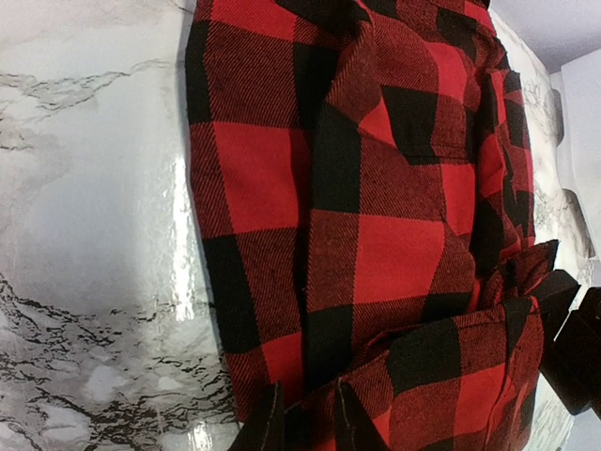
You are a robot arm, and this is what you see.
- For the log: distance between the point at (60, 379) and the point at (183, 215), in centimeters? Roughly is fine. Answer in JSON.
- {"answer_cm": 7}
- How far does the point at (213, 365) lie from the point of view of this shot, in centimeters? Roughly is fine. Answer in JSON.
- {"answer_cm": 10}
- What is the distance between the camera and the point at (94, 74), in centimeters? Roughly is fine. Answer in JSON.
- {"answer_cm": 8}
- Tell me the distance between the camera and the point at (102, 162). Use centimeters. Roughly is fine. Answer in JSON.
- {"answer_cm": 9}
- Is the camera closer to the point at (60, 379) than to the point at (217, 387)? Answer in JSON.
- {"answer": true}
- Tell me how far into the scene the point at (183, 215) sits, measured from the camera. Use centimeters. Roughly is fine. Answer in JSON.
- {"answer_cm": 10}
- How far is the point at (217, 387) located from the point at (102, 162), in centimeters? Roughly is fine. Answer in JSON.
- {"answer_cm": 9}
